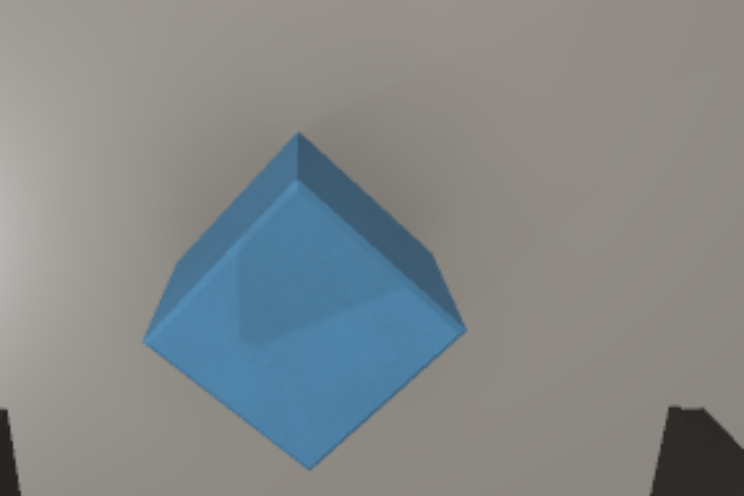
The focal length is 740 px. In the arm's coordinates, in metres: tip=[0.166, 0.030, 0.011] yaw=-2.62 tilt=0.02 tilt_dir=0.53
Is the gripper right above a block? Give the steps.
Block: pixel (304, 306)
Going straight down, the gripper lands at: (330, 362)
Error right in the picture ≈ -0.005 m
Error up in the picture ≈ 0.012 m
Picture right, in the arm's axes = (cos(yaw), sin(yaw)) = (cos(-2.62), sin(-2.62)) = (-0.867, -0.498)
Picture up, in the arm's axes = (-sin(yaw), cos(yaw)) = (0.498, -0.867)
Move = error right · picture right + error up · picture up = -0.005 · (-0.867, -0.498) + 0.012 · (0.498, -0.867) = (0.010, -0.008) m
Target = tip + move = (0.166, 0.030) + (0.010, -0.008) = (0.176, 0.022) m
Length of the move = √(0.010² + (-0.008)²) = 0.013 m
Lined up (within 0.02 m)? 0.013 < 0.02, so yes
